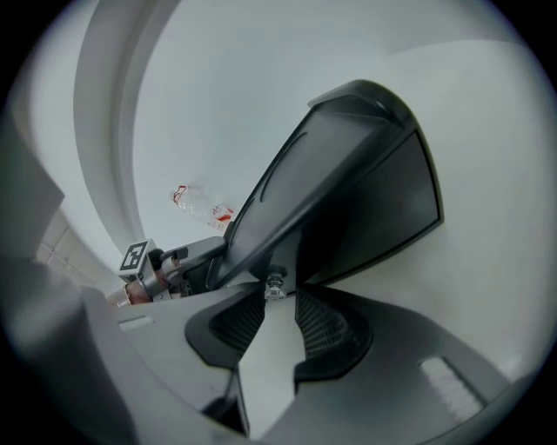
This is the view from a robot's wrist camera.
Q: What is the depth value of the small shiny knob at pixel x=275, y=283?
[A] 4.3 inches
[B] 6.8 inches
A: A
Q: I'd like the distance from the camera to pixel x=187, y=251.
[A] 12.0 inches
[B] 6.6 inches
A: B
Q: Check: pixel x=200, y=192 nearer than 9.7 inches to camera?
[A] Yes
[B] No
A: B
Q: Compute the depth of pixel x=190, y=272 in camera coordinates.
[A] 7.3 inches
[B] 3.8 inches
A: A
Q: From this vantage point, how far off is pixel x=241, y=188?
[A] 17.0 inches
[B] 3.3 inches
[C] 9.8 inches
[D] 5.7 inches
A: A
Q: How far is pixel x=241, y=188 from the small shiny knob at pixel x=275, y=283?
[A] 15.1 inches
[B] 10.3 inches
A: A
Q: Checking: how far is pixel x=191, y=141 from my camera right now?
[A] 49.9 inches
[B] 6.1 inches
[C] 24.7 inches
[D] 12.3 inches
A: D
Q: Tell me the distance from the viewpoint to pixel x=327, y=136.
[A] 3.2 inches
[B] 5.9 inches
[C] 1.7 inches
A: A
